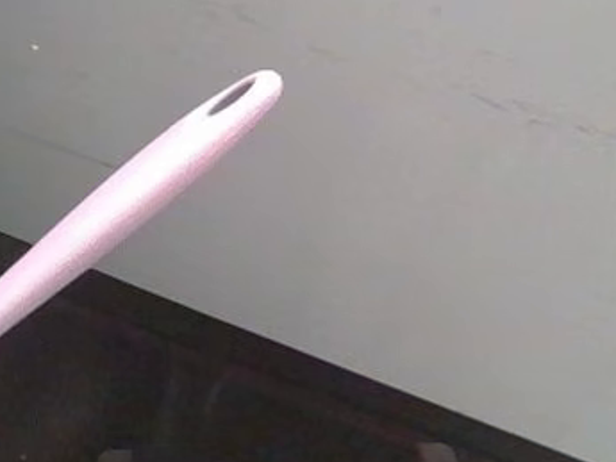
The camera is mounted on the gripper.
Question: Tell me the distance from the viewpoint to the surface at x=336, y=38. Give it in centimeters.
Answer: 64.9cm.

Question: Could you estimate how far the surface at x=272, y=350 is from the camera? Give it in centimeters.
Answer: 39.3cm.

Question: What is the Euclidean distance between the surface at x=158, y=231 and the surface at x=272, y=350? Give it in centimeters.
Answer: 36.9cm.

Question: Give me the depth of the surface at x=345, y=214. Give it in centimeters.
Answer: 70.7cm.

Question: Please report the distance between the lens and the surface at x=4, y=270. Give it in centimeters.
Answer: 36.1cm.

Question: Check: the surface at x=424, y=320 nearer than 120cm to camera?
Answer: Yes.

